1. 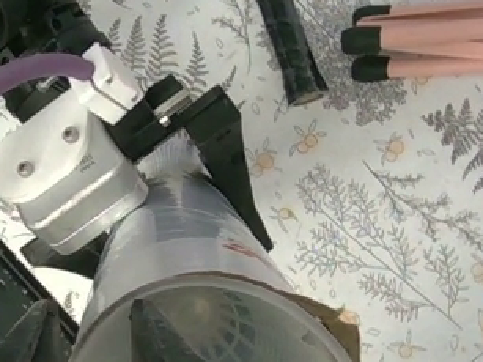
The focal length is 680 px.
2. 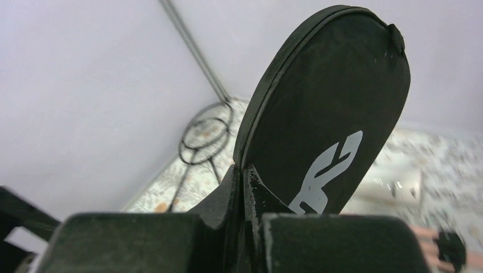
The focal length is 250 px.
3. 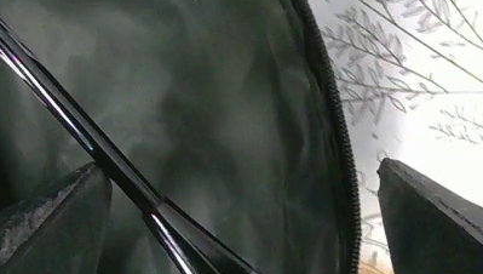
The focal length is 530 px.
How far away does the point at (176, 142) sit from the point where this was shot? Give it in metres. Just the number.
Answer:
0.200
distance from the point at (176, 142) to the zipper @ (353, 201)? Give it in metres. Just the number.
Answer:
0.069
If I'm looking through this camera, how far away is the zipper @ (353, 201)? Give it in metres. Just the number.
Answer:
0.191
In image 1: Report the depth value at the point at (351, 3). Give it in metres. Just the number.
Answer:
0.550
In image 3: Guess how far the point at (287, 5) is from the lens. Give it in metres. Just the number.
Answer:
0.186
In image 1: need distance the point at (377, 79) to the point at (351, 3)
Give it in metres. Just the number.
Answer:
0.066
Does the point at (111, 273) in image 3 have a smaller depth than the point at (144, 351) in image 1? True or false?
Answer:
False.
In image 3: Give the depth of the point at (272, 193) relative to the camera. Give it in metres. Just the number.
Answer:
0.198
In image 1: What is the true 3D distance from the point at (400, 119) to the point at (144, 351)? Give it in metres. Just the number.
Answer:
0.444
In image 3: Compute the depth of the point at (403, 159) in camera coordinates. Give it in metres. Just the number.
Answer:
0.188
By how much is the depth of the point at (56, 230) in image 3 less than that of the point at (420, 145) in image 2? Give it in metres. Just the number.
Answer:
0.411
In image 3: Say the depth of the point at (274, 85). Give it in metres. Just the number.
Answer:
0.192
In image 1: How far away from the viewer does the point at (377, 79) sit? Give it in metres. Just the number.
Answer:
0.528
